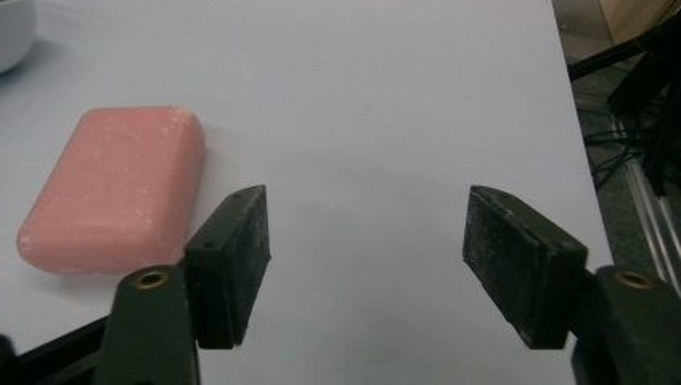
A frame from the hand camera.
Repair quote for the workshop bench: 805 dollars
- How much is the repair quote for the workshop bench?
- 805 dollars
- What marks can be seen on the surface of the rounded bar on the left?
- It has pale, whitish scuffs and smudges on its surface.
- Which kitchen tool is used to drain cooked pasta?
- A colander
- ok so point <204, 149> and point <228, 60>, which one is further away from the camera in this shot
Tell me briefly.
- Between point <204, 149> and point <228, 60>, the one lying at greater depth is point <228, 60>.
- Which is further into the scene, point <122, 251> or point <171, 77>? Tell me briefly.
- Between point <122, 251> and point <171, 77>, the greater distance from the camera belongs to point <171, 77>.
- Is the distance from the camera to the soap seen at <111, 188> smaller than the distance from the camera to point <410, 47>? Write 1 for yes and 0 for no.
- 1
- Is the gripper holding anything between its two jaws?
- No, there is nothing between the jaws.
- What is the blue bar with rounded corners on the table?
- It's pink, and looks like soap.
